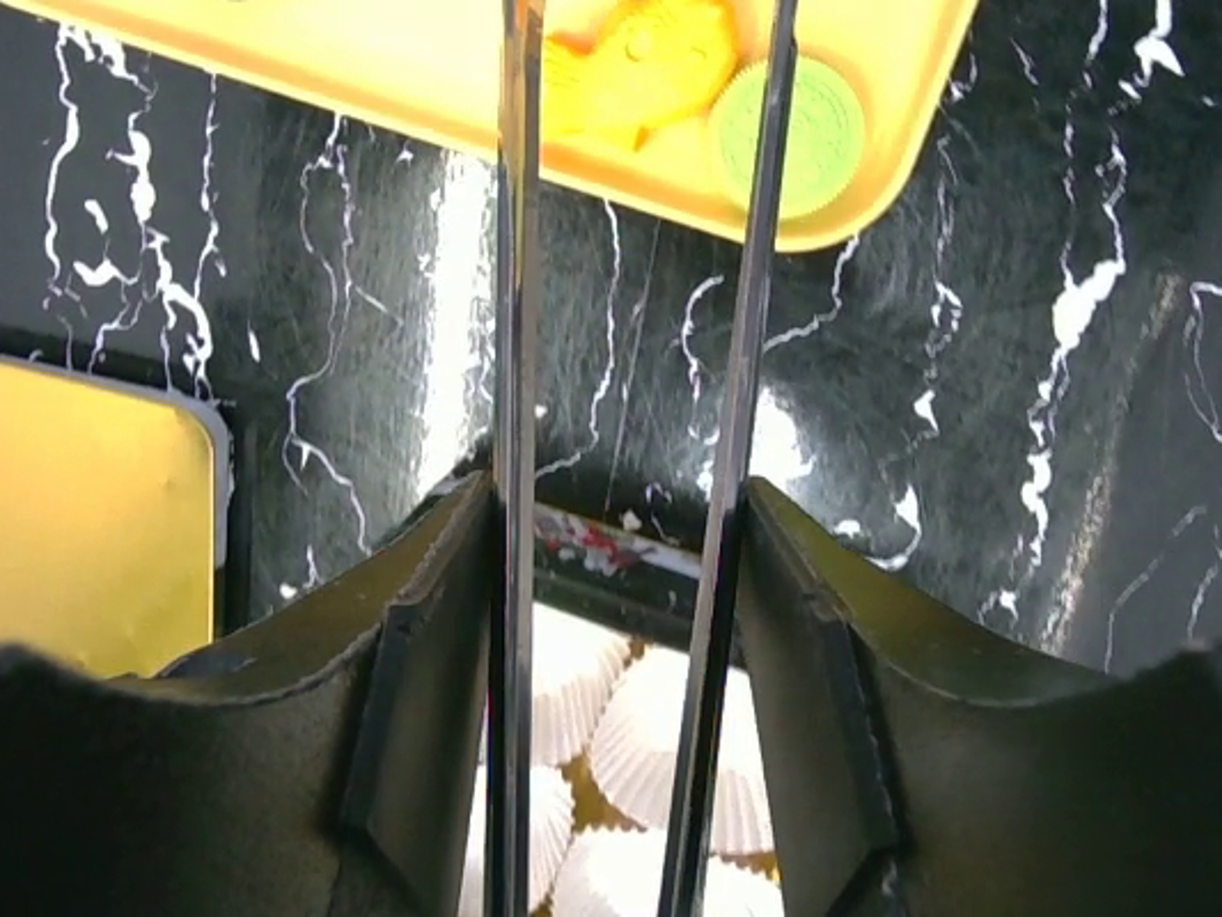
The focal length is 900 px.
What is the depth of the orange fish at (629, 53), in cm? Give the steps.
Actual size: about 3.4 cm
Opposite edges: (610, 14), (664, 125)
Apparent size = sqrt((664 - 610)^2 + (125 - 14)^2) = 123 px
Depth = focal length * actual size / apparent size = 900 * 3.4 / 123 = 24.9 cm
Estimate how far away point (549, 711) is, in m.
0.30
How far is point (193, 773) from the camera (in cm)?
4.7
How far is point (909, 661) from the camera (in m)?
0.07
